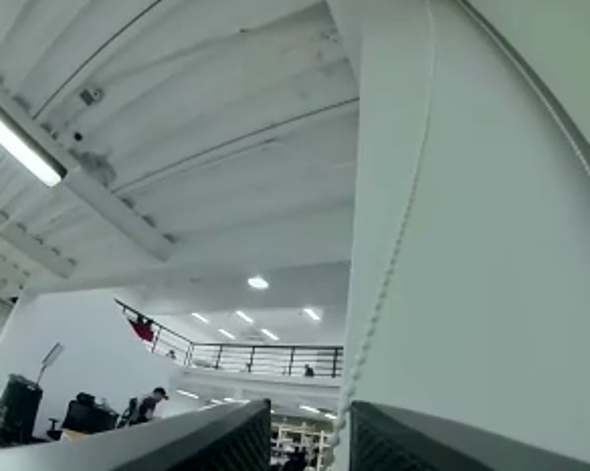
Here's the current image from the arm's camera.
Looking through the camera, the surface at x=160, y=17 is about 40.7 inches away.
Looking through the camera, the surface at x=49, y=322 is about 153.5 inches away.
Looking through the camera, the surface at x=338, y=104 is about 49.5 inches away.
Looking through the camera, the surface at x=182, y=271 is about 89.3 inches away.
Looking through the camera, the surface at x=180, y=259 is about 88.4 inches away.
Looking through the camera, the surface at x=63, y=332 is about 158.5 inches away.
